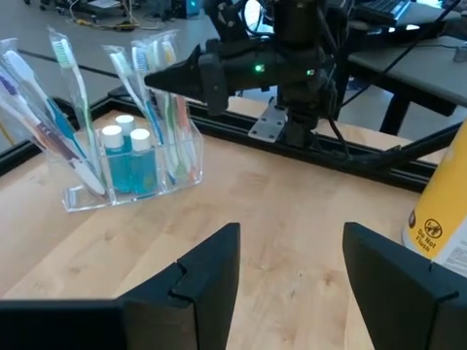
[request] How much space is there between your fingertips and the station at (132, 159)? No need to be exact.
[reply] ~13 inches
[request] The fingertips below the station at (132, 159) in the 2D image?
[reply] yes
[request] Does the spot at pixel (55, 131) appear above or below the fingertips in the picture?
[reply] above
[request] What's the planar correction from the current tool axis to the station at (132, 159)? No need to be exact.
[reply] left: 7 inches; down: 2 inches
